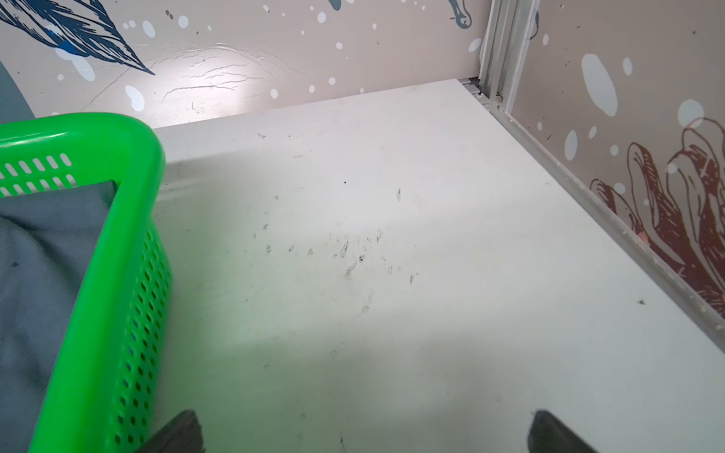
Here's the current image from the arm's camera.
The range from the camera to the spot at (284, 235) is 0.256 m.
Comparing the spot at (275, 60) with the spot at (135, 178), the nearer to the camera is the spot at (135, 178).
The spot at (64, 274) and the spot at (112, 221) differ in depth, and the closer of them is the spot at (112, 221).
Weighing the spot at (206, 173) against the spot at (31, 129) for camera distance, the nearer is the spot at (31, 129).
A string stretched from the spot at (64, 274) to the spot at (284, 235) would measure 0.150 m.
